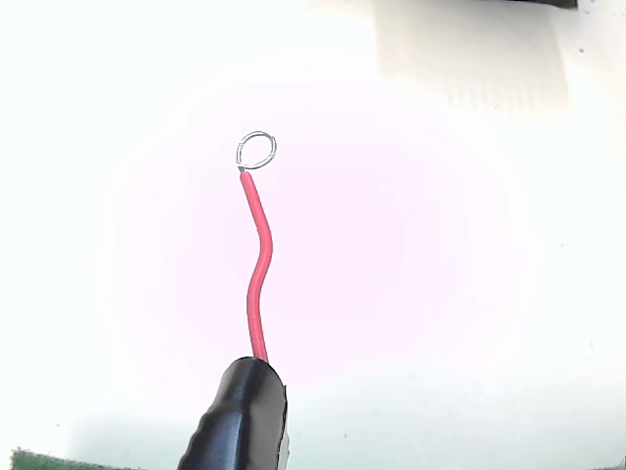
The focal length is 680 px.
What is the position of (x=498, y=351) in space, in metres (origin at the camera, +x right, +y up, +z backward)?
(0.061, -0.041, -0.236)

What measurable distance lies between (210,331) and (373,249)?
68 mm

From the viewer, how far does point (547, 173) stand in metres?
0.267

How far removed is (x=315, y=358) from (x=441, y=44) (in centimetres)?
15.6

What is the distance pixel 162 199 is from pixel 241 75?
0.224 feet

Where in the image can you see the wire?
[262,264]

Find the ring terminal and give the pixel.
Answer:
(256,149)

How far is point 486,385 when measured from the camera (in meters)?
0.230

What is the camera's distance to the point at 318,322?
24.2cm

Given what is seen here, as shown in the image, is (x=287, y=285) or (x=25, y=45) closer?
(x=287, y=285)

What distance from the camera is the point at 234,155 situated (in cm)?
27.4

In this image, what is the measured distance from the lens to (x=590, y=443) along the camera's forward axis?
0.219 metres

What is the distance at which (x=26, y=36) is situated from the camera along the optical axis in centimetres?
31.2

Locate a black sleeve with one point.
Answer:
[240,417]

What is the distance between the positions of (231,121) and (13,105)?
0.117m

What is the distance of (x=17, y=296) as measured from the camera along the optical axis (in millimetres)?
249

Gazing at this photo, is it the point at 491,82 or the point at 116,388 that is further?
the point at 491,82

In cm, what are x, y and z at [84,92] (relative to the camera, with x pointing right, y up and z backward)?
(-11.6, 6.9, -29.2)

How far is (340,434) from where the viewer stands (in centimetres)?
22.5
